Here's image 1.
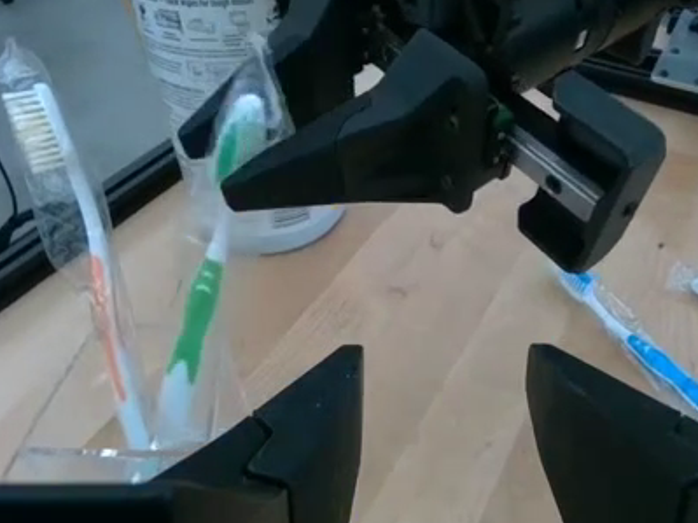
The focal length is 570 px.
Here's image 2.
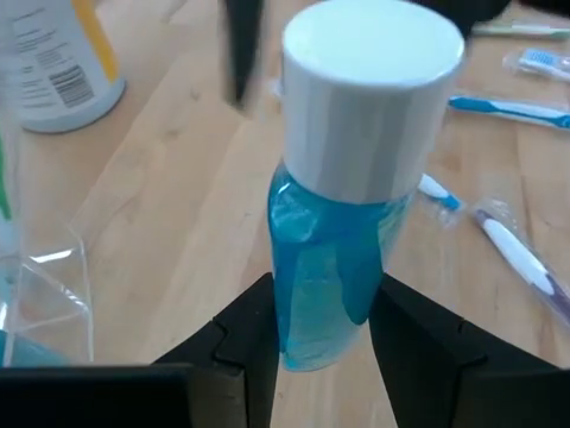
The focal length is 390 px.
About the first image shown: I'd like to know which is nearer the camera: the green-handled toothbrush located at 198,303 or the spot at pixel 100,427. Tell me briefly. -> The green-handled toothbrush located at 198,303 is closer.
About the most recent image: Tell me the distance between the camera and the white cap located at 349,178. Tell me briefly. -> 0.063m from the camera.
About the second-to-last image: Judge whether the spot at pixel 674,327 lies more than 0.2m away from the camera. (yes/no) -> Yes.
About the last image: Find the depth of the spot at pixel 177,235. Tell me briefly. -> I'd say 0.277m.
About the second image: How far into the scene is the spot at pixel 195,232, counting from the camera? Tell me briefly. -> I'd estimate 0.278m.
